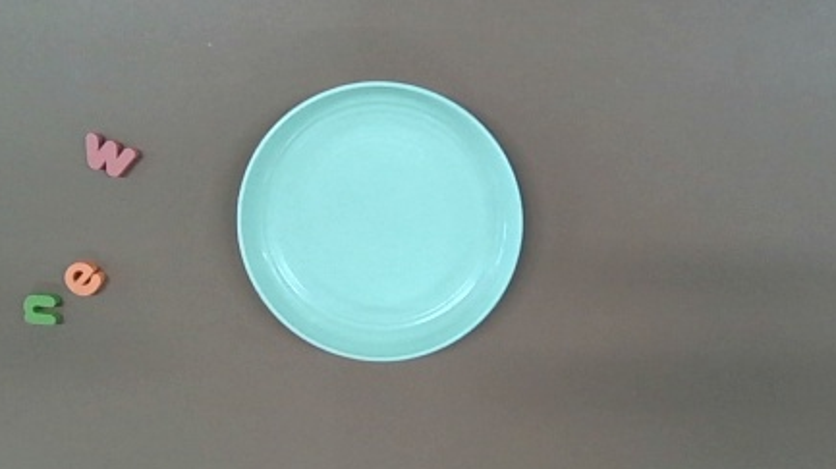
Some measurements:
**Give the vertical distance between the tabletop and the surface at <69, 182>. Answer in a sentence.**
Measured up from the tabletop, the surface at <69, 182> is at 0.0 cm.

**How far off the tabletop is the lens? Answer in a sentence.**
The lens's height over the tabletop is 53.6 cm.

